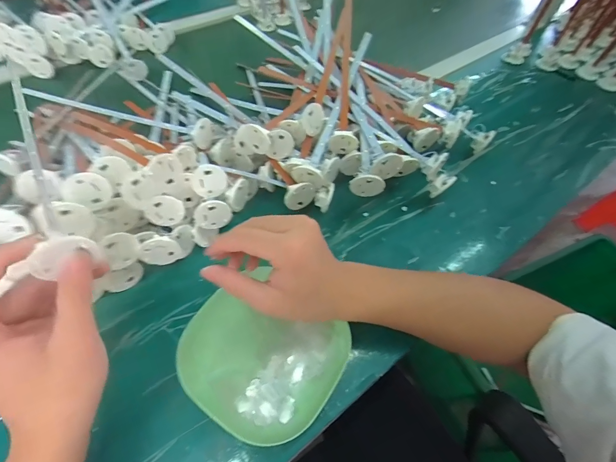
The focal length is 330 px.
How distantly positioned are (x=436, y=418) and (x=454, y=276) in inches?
13.67

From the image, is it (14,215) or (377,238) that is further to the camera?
(377,238)

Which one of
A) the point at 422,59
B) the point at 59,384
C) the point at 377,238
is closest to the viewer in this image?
the point at 59,384

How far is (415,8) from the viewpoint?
1.08 meters

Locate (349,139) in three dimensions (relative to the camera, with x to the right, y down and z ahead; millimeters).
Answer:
(51, -113, 400)

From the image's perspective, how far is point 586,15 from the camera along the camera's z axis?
68.9 centimetres

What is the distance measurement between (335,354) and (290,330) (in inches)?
2.09

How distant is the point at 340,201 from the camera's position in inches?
16.59

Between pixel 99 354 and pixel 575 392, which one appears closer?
pixel 99 354

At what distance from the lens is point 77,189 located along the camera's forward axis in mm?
299

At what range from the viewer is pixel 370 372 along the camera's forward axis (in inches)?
12.46

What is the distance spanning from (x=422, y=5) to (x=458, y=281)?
109.3 centimetres

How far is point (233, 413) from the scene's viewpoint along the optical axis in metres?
0.28

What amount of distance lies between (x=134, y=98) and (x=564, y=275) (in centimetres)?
122.3

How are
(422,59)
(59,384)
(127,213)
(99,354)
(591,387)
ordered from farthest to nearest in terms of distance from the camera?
(422,59) > (127,213) > (591,387) > (99,354) > (59,384)

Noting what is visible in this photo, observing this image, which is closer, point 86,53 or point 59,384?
point 59,384

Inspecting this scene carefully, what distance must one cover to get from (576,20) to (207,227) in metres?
0.92

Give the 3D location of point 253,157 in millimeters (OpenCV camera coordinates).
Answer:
(-72, -97, 431)

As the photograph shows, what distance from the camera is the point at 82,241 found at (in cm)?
21.3

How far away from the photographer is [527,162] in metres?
0.52

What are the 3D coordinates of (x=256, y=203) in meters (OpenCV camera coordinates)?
(-0.068, -0.037, 0.431)

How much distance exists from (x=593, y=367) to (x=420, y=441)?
1.218ft

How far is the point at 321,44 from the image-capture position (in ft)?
1.61
